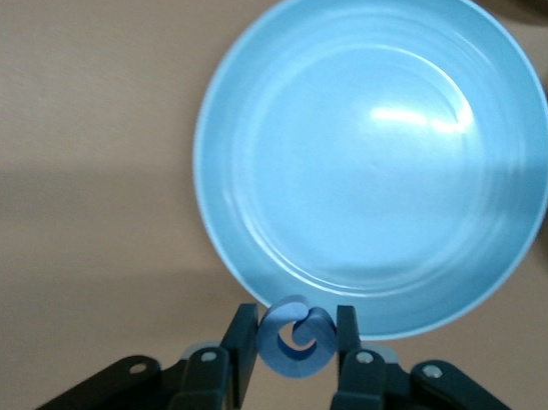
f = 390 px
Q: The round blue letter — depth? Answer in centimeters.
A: Somewhere near 15.3 cm.
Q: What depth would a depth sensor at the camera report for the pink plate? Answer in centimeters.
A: No pink plate in view, so I can't say.
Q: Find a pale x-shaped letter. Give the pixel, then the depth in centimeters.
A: The camera can't see the pale x-shaped letter from here.
